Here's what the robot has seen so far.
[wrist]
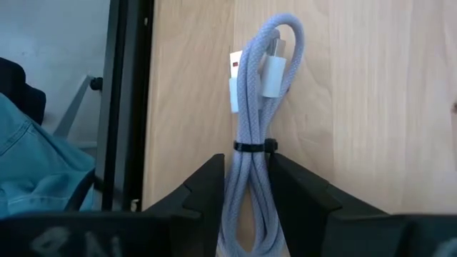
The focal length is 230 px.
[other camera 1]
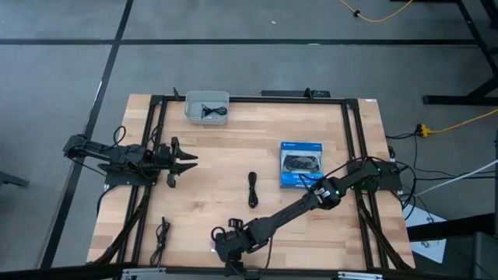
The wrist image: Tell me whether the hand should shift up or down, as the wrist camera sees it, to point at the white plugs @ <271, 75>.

Up.

